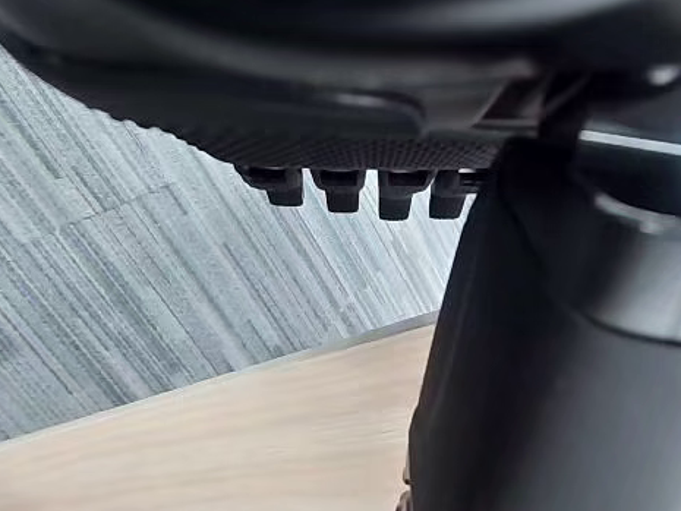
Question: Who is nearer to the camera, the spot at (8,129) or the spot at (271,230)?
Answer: The spot at (8,129)

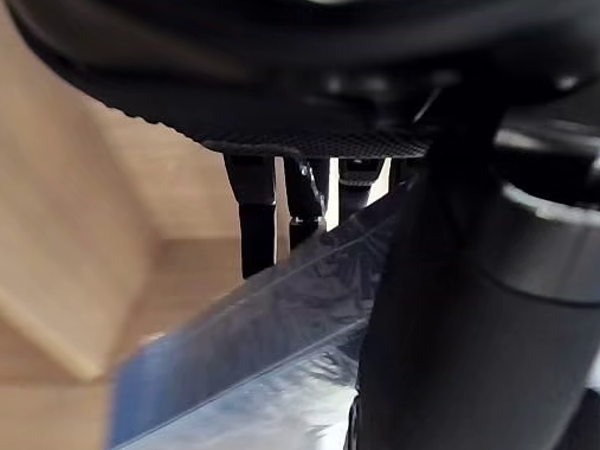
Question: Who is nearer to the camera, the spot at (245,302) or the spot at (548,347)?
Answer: The spot at (548,347)

